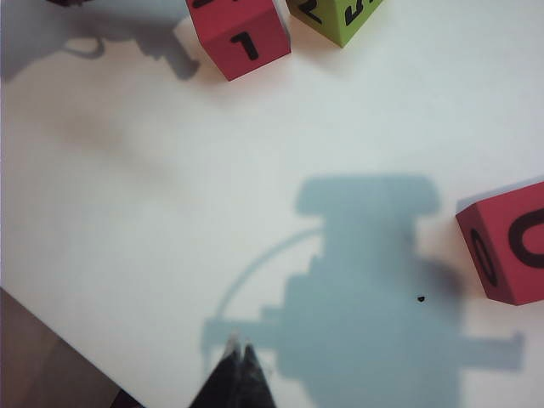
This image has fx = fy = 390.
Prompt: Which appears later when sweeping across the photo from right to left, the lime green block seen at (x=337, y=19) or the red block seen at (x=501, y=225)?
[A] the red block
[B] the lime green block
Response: B

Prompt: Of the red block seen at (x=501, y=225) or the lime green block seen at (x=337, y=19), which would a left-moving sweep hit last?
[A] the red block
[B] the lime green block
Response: B

